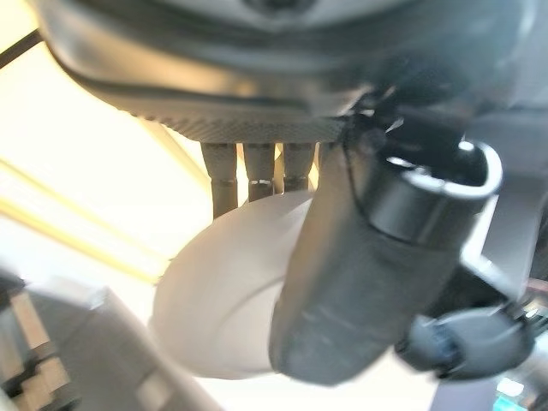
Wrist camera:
Q: the depth at the surface at 509,360?
A: That's 6.8 inches.
Q: From the surface at 511,339, how far is the surface at 339,262?
A: Somewhere around 7.7 inches.
Q: how far away is the surface at 410,292 from the camera in this shot
A: Around 2.5 inches.
Q: How far does the surface at 285,134 lie from the point of view of this shot?
A: Its depth is about 3.1 inches.
